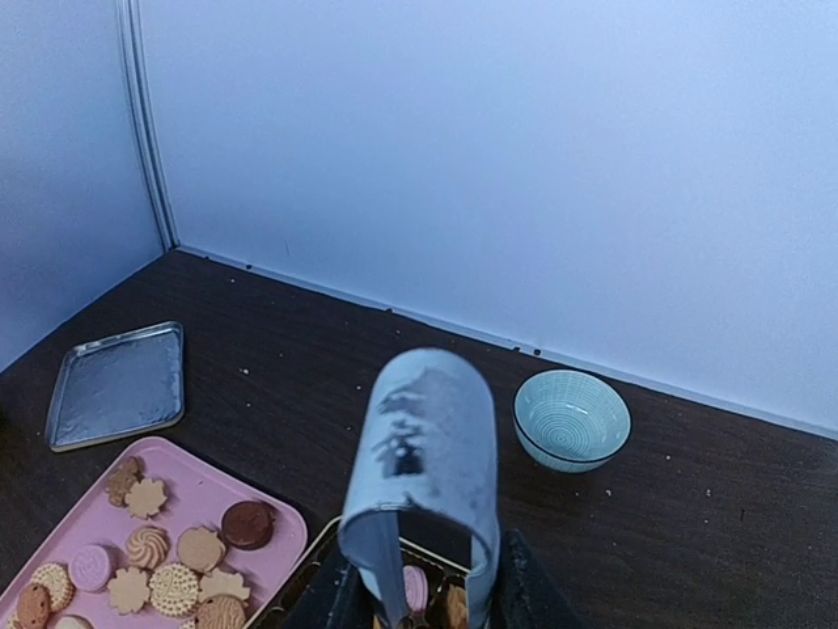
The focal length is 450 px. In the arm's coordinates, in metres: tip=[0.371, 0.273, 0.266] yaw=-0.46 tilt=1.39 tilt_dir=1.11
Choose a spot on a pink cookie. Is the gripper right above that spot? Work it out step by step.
Pink cookie: at (92, 566)
Going straight down, the gripper lands at: (432, 549)
Gap right in the picture ~ -0.278 m
Gap up in the picture ~ 0.047 m (as if seen from straight overhead; perspective puts the point's pixel below the landing spot)
Picture right, in the arm's axes = (cos(yaw), sin(yaw)) = (cos(-0.46), sin(-0.46)) = (0.896, -0.444)
Picture up, in the arm's axes = (-sin(yaw), cos(yaw)) = (0.444, 0.896)
Move = gap right * picture right + gap up * picture up = -0.278 * (0.896, -0.444) + 0.047 * (0.444, 0.896) = (-0.228, 0.166) m
Target = tip + move = (0.371, 0.273) + (-0.228, 0.166) = (0.143, 0.439) m
Length of the move = sqrt((-0.228)**2 + 0.166**2) = 0.282 m
Lined up (within 0.02 m)? 0.282 >= 0.02, so no
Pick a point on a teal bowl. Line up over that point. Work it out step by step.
Teal bowl: at (571, 418)
Going straight down, the gripper lands at: (432, 549)
Gap right in the picture ~ 0.144 m
Gap up in the picture ~ 0.240 m
Picture right, in the arm's axes = (cos(yaw), sin(yaw)) = (cos(-0.46), sin(-0.46)) = (0.896, -0.444)
Picture up, in the arm's axes = (-sin(yaw), cos(yaw)) = (0.444, 0.896)
Move = gap right * picture right + gap up * picture up = 0.144 * (0.896, -0.444) + 0.240 * (0.444, 0.896) = (0.236, 0.151) m
Target = tip + move = (0.371, 0.273) + (0.236, 0.151) = (0.607, 0.424) m
Length of the move = sqrt(0.236**2 + 0.151**2) = 0.280 m
Lined up to begin with (within 0.02 m)? 0.280 >= 0.02, so no
